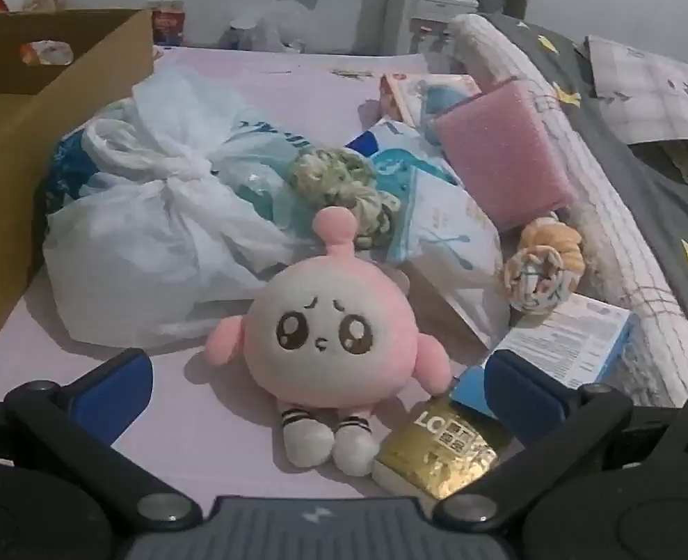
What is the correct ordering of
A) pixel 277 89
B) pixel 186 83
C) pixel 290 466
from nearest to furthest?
pixel 290 466 → pixel 186 83 → pixel 277 89

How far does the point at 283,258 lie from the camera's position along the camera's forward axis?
36.2 cm

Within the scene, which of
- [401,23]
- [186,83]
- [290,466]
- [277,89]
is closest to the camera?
[290,466]

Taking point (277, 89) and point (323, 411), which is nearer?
point (323, 411)

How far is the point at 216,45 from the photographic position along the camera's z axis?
6.038 feet

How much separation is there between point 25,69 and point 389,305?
1.832ft

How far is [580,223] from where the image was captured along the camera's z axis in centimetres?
38.8

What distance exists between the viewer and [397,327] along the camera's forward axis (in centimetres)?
31.8

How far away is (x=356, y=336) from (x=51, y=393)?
9.08 inches

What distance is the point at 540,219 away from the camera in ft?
1.29

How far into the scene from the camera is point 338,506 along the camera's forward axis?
6.0 centimetres

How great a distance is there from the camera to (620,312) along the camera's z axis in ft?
1.09

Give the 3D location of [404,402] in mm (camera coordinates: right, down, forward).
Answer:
(42, 84, 353)

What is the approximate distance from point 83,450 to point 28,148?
37.2 cm

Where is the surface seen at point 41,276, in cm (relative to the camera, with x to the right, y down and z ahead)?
(-25.8, 0.2, 39.5)

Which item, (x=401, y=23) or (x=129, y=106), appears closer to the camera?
(x=129, y=106)

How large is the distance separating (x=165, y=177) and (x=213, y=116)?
0.08m

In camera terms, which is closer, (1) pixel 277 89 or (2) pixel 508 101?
(2) pixel 508 101

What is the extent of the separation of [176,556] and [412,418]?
28.2 cm

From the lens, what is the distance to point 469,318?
372 mm

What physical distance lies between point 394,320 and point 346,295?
34mm

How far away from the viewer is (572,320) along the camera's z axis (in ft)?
1.13

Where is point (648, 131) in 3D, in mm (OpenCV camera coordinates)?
(344, -157, 499)
